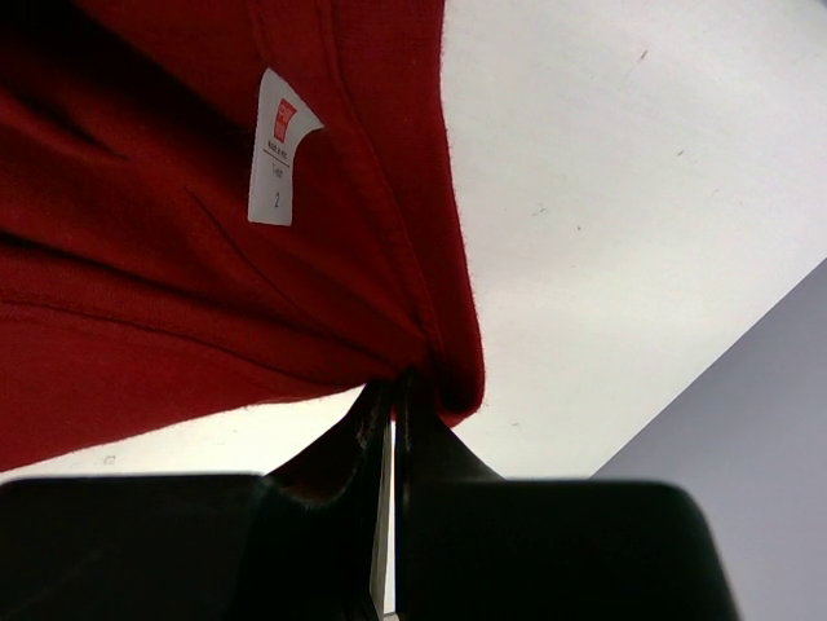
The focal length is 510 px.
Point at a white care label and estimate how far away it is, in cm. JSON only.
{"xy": [286, 117], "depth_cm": 10.7}
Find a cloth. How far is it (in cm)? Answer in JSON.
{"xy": [157, 309], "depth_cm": 12.5}
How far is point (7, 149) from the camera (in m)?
0.097
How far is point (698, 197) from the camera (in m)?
0.183
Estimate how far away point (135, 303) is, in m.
0.122
